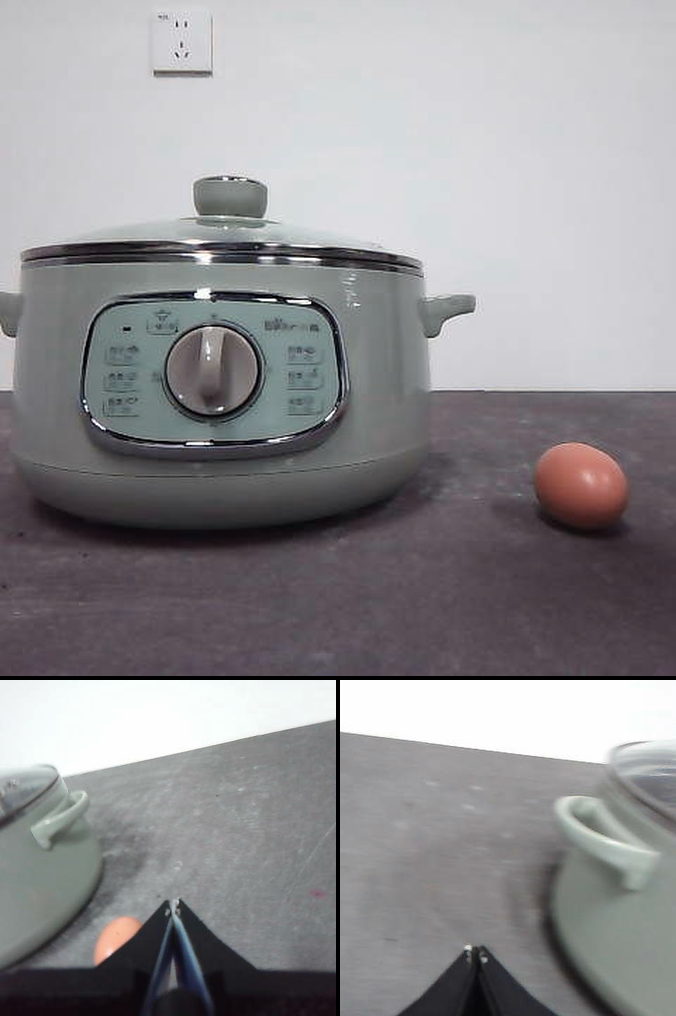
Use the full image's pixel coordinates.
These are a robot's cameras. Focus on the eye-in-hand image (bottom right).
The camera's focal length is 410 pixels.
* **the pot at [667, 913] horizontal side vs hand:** right
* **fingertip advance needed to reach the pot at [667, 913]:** 79 mm
